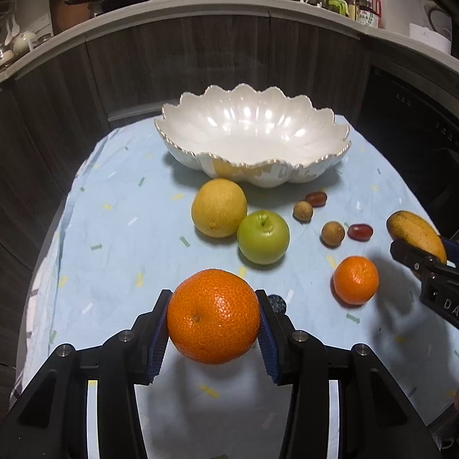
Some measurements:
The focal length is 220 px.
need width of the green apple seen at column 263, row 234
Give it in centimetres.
Roughly 5 cm.
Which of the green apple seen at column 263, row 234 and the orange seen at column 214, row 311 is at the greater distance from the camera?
The green apple lies farther out.
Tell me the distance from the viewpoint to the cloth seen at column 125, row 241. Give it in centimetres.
It's roughly 22 cm from the lens.
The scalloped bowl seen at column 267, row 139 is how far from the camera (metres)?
0.33 m, roughly.
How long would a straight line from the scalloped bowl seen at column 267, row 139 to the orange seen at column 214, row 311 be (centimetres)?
Just about 33 cm.
